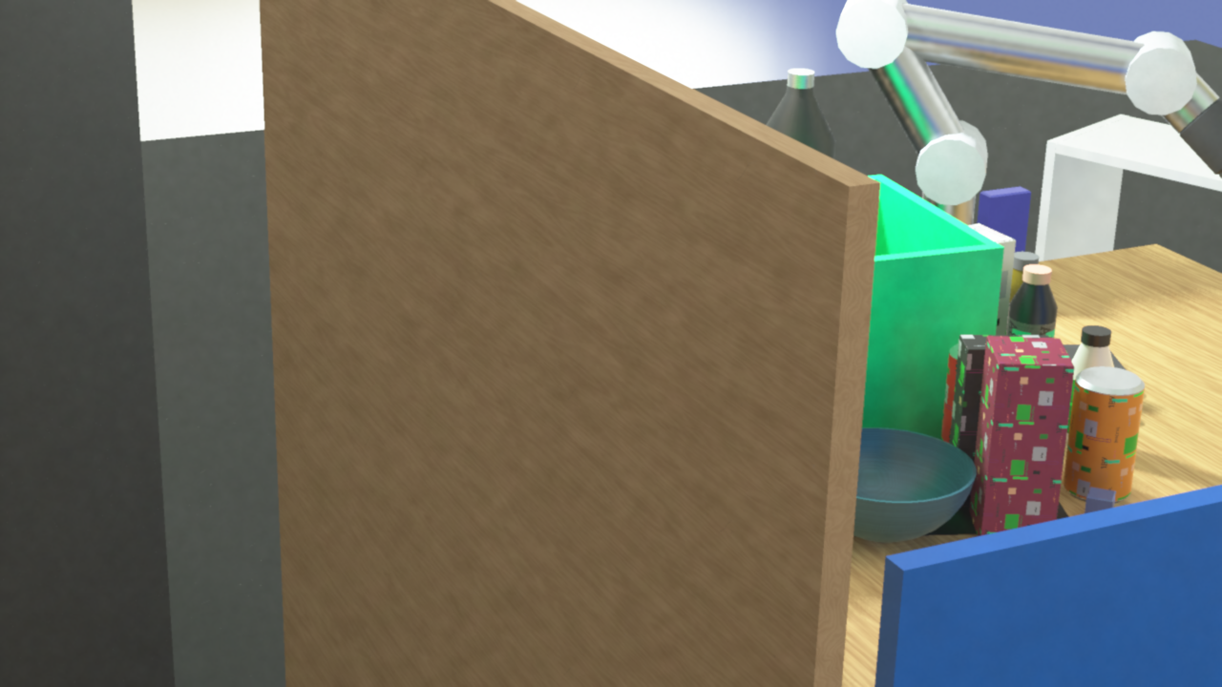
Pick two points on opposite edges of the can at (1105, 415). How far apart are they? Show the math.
Real span ~ 11.8 cm
Opposite edges: (1097, 488), (1111, 368)
Span in pixels = sqrt((1111 - 1097)**2 + (488 - 368)**2) = 121 px
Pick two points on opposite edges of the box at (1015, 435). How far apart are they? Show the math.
Real span ~ 8.0 cm
Opposite edges: (978, 432), (1065, 441)
Span in pixels = sqrt((1065 - 978)**2 + (441 - 432)**2) = 87 px
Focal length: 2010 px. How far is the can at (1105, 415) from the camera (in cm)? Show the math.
Distance = focal length * real span / span in pixels = 2010 * 11.8 / 121 = 196.0 cm
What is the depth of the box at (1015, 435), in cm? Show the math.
Distance = focal length * real span / span in pixels = 2010 * 8.0 / 87 = 184.8 cm
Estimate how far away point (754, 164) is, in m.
1.183
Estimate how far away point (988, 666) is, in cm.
126.4
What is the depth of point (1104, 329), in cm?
206.1
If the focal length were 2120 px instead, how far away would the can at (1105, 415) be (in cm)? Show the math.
Distance = focal length * real span / span in pixels = 2120 * 11.8 / 121 = 206.7 cm
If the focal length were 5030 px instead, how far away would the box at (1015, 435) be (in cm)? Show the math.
Distance = focal length * real span / span in pixels = 5030 * 8.0 / 87 = 462.5 cm
